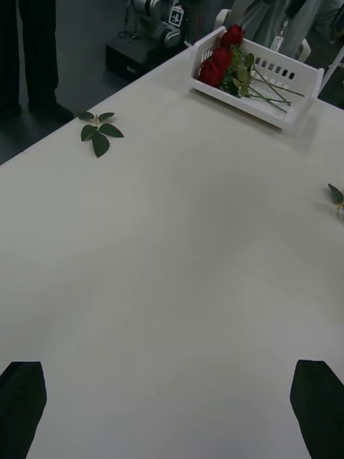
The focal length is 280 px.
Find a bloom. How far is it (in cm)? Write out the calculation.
Location: (236, 36)
Endpoints: (225, 33), (241, 40)
Apparent size = √((241 − 225)² + (40 − 33)²) = 17 px
Physical size ≈ 5.8 cm
Depth = focal length × physical size ÷ apparent size = 280 × 5.8 ÷ 17 = 95.5 cm
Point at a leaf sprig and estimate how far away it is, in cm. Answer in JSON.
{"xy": [97, 133], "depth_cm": 63.3}
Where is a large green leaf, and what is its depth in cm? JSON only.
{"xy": [100, 144], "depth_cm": 61.3}
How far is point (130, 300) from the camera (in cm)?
42.2
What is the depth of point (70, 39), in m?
2.542
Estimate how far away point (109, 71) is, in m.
2.354
